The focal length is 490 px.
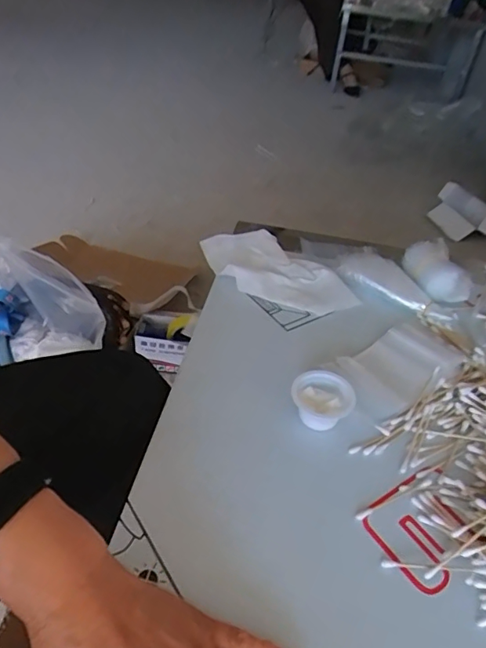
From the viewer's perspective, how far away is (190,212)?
1674mm

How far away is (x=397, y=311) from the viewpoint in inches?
21.64

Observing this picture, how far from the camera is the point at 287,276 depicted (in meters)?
0.571

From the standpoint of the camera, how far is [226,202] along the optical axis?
163.5 cm

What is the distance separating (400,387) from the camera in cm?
45.3

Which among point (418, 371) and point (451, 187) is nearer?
point (418, 371)

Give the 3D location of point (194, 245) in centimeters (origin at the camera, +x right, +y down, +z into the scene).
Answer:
(-16.0, -25.8, 159.0)

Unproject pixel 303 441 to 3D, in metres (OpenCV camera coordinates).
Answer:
(0.051, 0.099, 0.411)

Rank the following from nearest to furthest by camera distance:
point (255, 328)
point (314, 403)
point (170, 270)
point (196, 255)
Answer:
point (314, 403) < point (255, 328) < point (170, 270) < point (196, 255)

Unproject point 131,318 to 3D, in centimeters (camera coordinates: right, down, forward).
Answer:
(-23.8, -1.1, 103.6)

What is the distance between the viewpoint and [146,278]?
135.1 cm

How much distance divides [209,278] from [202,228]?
1.112ft

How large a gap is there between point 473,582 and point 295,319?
0.292 m

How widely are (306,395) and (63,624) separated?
25.1 cm

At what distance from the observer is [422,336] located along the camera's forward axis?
1.662 feet

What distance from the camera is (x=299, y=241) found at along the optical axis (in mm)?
654

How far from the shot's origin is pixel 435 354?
484mm

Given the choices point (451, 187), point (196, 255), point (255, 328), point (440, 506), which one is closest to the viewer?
point (440, 506)

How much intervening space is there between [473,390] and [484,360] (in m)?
0.046

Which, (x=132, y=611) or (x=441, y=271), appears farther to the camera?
(x=441, y=271)

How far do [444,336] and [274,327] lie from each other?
18.4 cm

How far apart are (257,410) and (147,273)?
3.260ft

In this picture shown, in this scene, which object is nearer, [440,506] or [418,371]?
[440,506]
